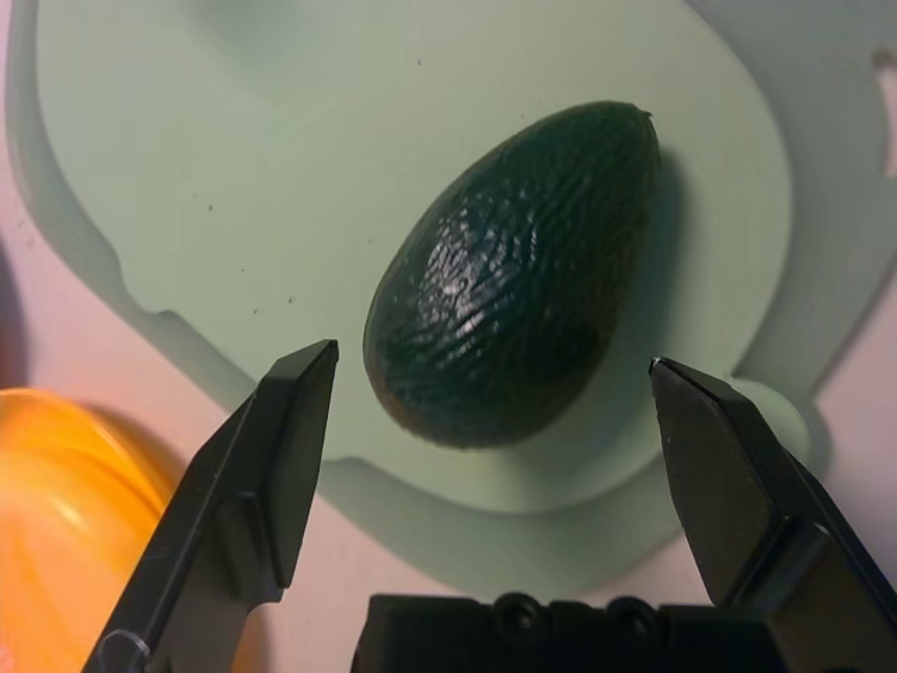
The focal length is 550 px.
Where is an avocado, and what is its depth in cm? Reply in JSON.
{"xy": [499, 295], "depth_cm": 11.8}
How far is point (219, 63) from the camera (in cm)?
20.6
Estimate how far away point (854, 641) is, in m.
0.067
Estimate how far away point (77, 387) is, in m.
0.285
